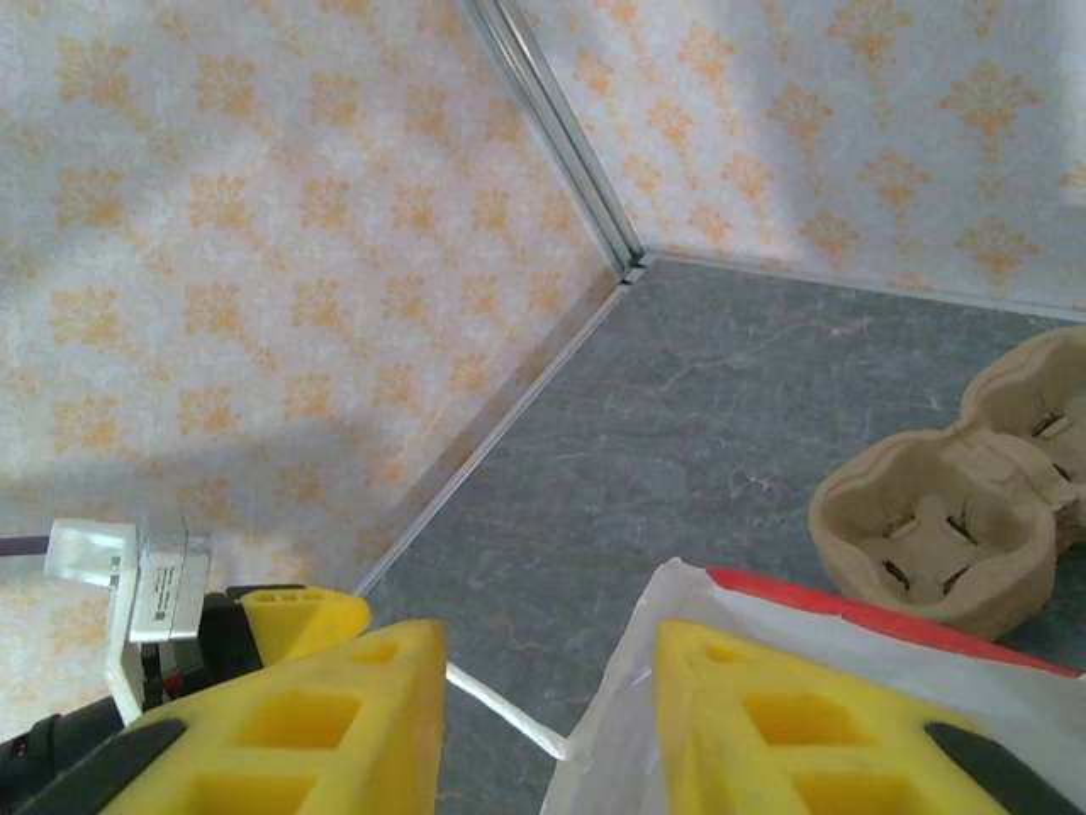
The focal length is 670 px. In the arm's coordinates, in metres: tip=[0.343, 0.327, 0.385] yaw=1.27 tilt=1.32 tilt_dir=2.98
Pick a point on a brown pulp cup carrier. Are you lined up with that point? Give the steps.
Brown pulp cup carrier: at (944, 527)
Where the gripper would land if lowered vertically: below the picture
Offset right in the picture ≈ 0.094 m
Offset up in the picture ≈ 0.194 m
Picture right, in the arm's axes = (cos(yaw), sin(yaw)) = (cos(1.27), sin(1.27)) = (0.296, 0.955)
Picture up, in the arm's axes = (-sin(yaw), cos(yaw)) = (-0.955, 0.296)
Move = offset right × picture right + offset up × picture up = 0.094 × (0.296, 0.955) + 0.194 × (-0.955, 0.296) = (-0.157, 0.147) m
Goal = tip + move = (0.343, 0.327) + (-0.157, 0.147) = (0.186, 0.474) m
Distance to move = √((-0.157)² + 0.147²) = 0.215 m
Lined up (within 0.02 m)? 0.215 ≥ 0.02, so no
